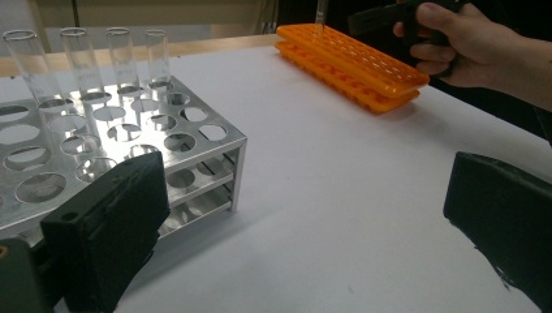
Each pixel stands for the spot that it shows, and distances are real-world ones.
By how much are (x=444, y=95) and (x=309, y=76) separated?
0.27 metres

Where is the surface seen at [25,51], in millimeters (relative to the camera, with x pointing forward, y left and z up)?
(152, 136, 57)

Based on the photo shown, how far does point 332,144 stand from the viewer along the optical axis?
33.3cm

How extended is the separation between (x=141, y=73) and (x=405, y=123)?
374mm

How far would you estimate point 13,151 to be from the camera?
0.14m

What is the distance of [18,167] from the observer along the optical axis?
0.443 feet

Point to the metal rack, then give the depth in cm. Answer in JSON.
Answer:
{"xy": [195, 140], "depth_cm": 17.5}

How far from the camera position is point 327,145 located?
329 millimetres

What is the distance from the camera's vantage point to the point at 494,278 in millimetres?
228

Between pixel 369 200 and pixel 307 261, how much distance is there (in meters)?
0.10

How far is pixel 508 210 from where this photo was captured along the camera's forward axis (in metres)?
0.07

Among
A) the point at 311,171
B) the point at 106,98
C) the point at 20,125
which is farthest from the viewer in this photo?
the point at 311,171

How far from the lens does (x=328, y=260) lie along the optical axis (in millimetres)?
212

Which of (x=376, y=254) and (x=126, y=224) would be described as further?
(x=376, y=254)

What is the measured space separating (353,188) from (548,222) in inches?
8.60

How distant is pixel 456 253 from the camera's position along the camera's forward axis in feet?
0.79

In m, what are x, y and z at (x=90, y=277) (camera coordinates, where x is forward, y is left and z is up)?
(0.057, 0.038, -0.025)

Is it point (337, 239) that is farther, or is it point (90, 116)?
point (337, 239)
